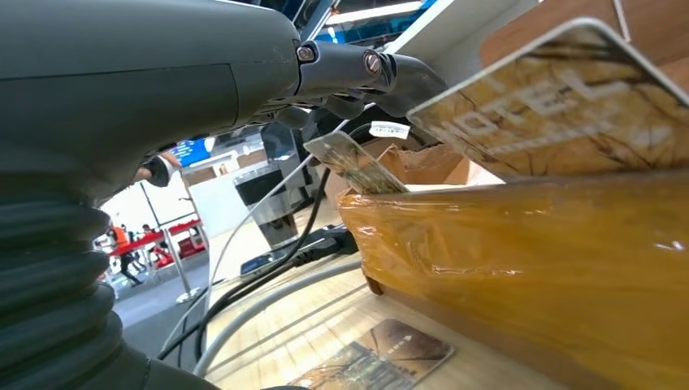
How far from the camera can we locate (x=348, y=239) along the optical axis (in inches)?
15.45

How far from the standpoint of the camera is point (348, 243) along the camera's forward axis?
39.3 cm

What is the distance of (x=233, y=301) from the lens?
14.09 inches
